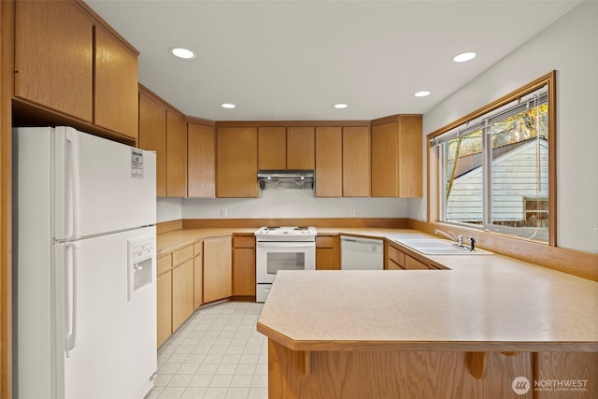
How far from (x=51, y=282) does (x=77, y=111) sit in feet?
2.69

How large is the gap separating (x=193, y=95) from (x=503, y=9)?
7.94 ft

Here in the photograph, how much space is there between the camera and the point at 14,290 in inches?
43.9

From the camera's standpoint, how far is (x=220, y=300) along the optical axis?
10.8 feet

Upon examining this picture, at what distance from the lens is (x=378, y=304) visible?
109 cm

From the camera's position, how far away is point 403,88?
244 cm

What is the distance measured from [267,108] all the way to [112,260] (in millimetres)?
2218

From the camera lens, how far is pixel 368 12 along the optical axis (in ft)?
4.67

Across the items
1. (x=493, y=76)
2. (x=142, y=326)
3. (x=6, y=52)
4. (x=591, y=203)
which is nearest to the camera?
(x=6, y=52)

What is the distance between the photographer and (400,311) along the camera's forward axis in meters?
1.01

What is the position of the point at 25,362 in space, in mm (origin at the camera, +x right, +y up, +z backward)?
(-1133, -674, -1116)

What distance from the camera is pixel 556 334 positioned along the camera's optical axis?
846mm

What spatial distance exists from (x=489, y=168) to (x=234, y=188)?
109 inches

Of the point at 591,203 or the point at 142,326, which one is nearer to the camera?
the point at 591,203

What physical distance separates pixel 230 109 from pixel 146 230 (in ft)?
6.00

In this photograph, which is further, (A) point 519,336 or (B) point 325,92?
(B) point 325,92

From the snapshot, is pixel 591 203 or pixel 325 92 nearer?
pixel 591 203

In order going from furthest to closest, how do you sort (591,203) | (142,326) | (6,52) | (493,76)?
(493,76) → (142,326) → (591,203) → (6,52)

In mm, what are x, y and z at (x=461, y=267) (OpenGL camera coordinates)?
(989, -416, -1643)

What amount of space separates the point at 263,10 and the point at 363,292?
150 cm

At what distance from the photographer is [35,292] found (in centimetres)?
112

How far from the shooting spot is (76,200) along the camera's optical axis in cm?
116

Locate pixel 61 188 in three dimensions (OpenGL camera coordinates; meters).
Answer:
(-1.00, 0.05, -1.13)
